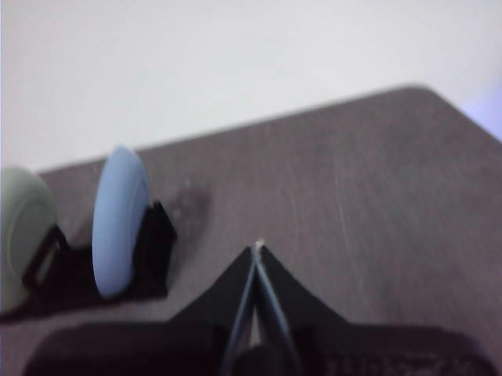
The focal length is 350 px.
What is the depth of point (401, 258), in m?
0.444
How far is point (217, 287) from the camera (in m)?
0.095
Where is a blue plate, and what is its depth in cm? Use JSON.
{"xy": [122, 199], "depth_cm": 38.5}
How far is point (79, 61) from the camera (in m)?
0.692
